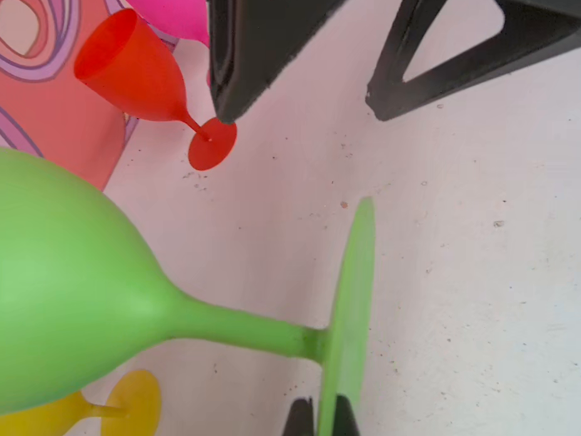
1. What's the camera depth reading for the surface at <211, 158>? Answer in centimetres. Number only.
52.1
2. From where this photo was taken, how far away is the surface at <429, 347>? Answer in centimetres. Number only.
31.4
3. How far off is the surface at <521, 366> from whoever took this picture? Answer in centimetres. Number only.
28.1
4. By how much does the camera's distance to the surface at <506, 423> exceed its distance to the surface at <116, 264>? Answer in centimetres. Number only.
15.3
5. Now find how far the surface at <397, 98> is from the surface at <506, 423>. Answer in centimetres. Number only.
22.6
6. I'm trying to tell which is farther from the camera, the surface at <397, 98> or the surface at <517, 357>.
surface at <517, 357>
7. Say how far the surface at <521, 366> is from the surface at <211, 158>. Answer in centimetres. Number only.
38.4
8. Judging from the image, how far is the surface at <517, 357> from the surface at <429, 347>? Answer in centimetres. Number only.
5.8
